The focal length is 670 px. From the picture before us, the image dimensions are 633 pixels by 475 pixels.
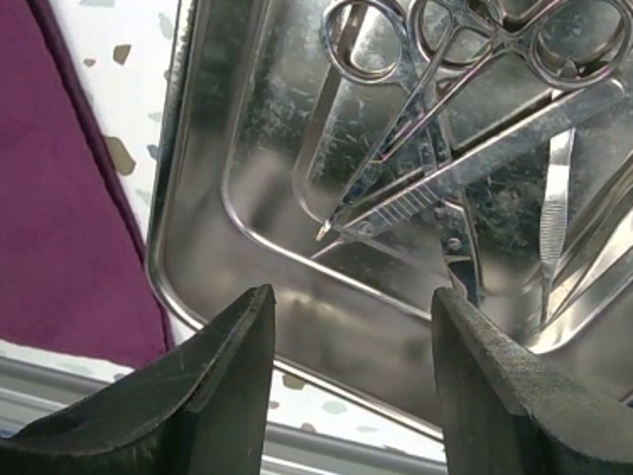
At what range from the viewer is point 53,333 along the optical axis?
367 millimetres

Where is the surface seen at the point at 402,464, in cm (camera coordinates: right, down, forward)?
(4.7, 12.3, 36.0)

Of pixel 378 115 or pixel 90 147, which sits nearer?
pixel 378 115

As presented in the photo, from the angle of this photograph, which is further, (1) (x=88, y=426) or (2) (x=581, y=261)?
(2) (x=581, y=261)

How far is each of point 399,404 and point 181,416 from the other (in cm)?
17.3

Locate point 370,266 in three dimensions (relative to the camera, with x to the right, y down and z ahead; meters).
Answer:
(0.021, 0.011, 0.255)

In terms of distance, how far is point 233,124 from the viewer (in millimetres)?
229

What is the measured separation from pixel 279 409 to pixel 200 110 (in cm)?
19.8

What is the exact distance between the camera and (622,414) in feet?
0.252

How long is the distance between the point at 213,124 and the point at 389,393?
0.115m

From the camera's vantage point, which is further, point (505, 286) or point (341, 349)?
point (341, 349)

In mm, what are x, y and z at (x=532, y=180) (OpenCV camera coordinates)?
(67, -18, 202)

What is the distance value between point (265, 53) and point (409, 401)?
134 mm

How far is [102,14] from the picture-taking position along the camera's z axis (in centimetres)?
21.7

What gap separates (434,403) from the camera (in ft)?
0.816

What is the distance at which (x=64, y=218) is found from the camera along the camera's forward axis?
294mm

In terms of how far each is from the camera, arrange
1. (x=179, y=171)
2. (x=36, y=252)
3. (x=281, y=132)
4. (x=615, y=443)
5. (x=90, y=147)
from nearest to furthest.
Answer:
(x=615, y=443)
(x=179, y=171)
(x=281, y=132)
(x=90, y=147)
(x=36, y=252)

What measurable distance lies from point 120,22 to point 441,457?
0.827 ft

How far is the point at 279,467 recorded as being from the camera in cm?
39.9

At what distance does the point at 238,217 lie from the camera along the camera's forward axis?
10.25 inches

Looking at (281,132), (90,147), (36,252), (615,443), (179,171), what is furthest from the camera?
(36,252)

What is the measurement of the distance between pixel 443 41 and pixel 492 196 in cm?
5.8

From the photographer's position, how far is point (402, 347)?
0.269 meters
